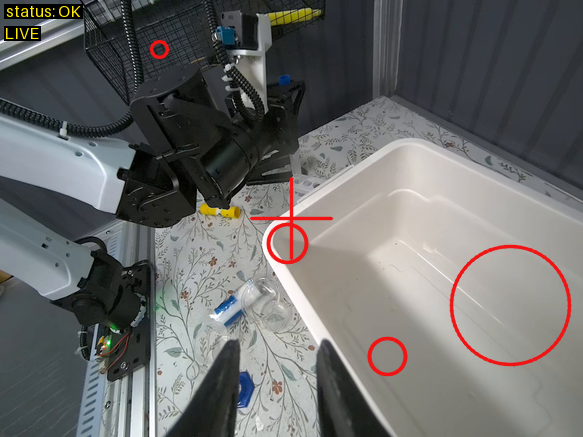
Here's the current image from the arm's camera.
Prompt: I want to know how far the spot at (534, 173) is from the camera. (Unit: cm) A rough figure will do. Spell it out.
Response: forty-six centimetres

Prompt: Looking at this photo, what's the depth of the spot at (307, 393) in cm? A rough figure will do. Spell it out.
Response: thirty-three centimetres

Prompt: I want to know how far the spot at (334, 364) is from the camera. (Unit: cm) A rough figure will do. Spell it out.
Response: eight centimetres

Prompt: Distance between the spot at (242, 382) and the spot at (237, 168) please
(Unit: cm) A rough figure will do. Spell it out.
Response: twenty-eight centimetres

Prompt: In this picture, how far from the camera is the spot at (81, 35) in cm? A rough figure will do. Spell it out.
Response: forty centimetres

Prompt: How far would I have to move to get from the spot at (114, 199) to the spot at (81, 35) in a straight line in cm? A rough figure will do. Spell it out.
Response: thirty-seven centimetres

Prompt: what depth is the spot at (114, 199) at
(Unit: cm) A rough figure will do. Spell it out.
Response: twenty-four centimetres

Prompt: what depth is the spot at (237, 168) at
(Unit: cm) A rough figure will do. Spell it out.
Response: twenty-seven centimetres

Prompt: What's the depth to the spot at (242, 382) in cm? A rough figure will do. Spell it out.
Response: thirty-five centimetres

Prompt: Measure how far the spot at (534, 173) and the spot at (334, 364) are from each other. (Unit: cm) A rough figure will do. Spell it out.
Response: fifty-seven centimetres

